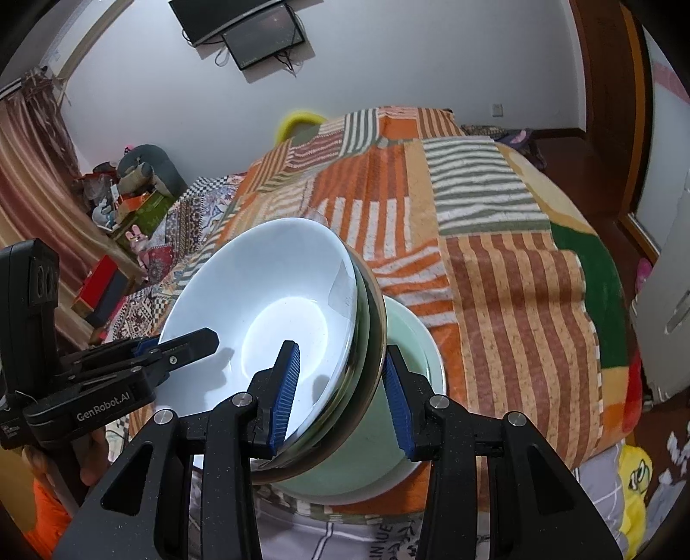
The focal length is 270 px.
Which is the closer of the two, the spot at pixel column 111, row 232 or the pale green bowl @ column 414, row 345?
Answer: pale green bowl @ column 414, row 345
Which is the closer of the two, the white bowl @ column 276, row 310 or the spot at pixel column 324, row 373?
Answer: spot at pixel column 324, row 373
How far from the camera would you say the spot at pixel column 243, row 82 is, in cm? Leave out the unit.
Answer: 113.6
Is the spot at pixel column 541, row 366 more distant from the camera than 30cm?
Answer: no
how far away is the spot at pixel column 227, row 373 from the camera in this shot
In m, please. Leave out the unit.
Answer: 0.170
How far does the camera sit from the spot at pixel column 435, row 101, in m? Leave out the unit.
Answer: 1.250
